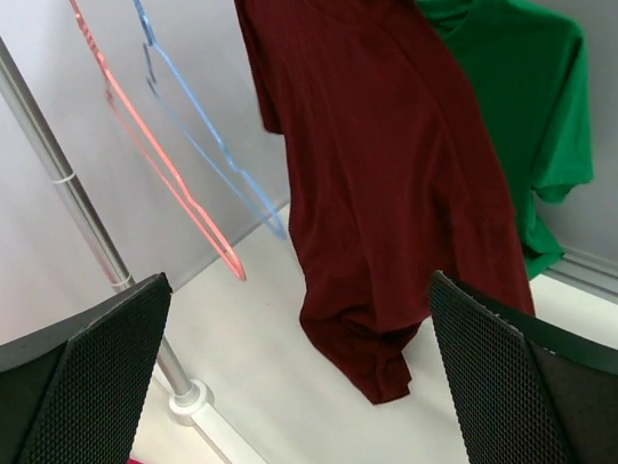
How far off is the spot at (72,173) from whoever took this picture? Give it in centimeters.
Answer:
Roughly 40.3 cm from the viewpoint.
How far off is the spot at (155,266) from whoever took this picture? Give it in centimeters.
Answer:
Roughly 79.4 cm from the viewpoint.
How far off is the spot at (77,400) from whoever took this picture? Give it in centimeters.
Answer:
Roughly 8.9 cm from the viewpoint.
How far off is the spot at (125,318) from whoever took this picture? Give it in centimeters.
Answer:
Roughly 11.4 cm from the viewpoint.
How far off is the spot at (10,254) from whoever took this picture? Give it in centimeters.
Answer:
Roughly 62.0 cm from the viewpoint.
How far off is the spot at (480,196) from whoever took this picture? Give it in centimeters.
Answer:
Roughly 25.7 cm from the viewpoint.
